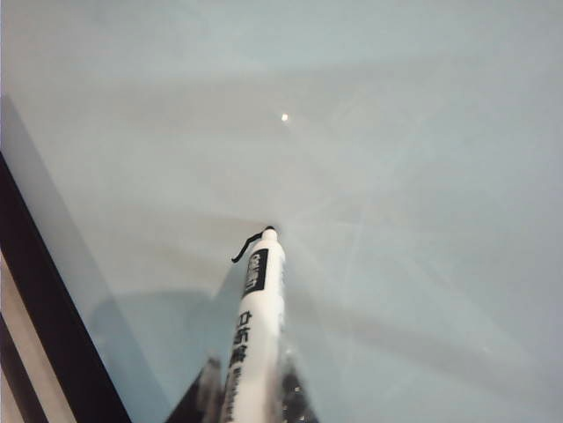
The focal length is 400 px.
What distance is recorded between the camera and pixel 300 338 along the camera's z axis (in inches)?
7.60

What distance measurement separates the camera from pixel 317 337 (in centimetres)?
18.9

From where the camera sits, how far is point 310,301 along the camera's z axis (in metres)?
0.191

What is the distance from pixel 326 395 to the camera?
0.612 feet
